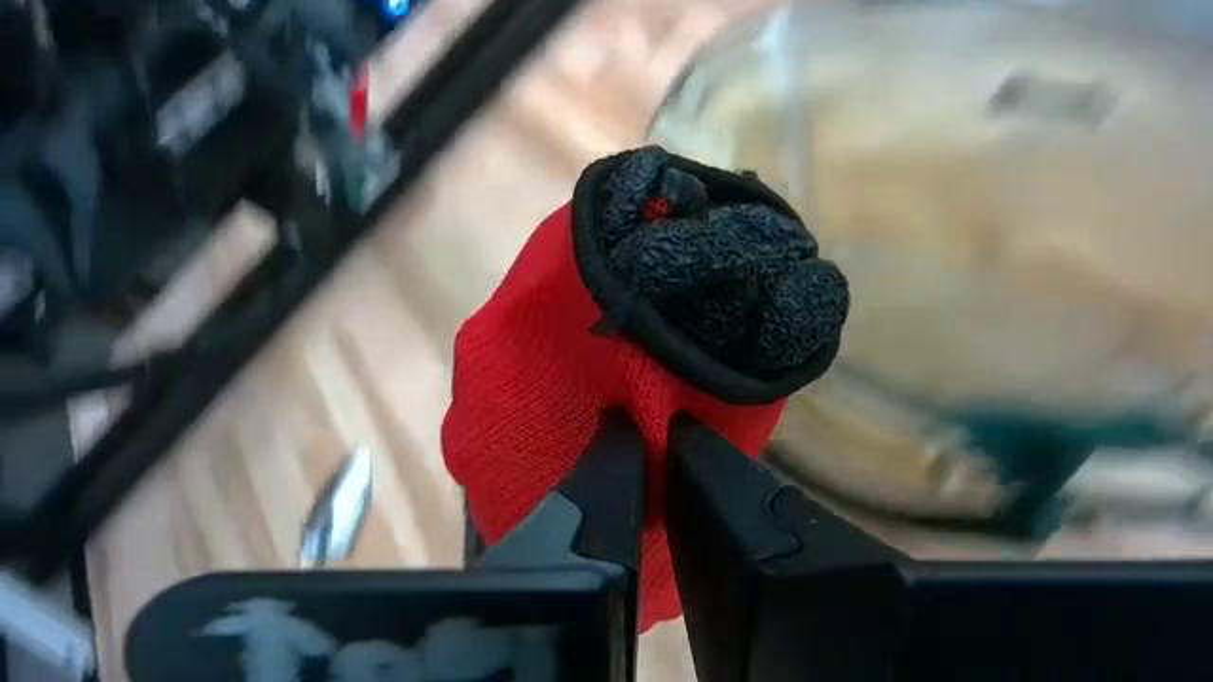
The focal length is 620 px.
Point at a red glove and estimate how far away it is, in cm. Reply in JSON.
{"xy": [664, 311], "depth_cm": 10.3}
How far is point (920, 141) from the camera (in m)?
0.23
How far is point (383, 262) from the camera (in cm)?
49.2
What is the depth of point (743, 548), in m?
0.06
